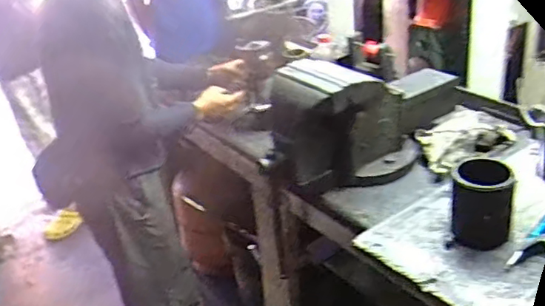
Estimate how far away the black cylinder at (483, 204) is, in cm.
106.1
